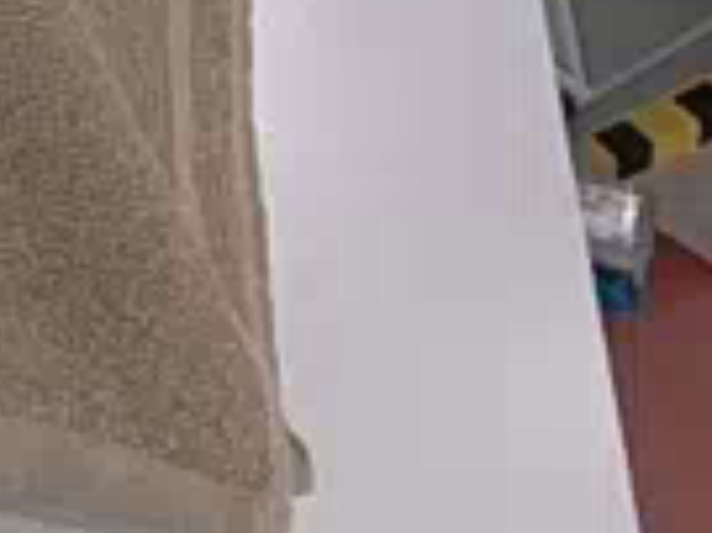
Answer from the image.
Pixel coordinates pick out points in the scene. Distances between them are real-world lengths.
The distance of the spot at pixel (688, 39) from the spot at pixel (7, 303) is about 221 centimeters.
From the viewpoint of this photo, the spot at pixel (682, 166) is 242 centimeters away.
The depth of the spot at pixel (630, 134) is 236 centimeters.
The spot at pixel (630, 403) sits 227 centimeters from the camera.
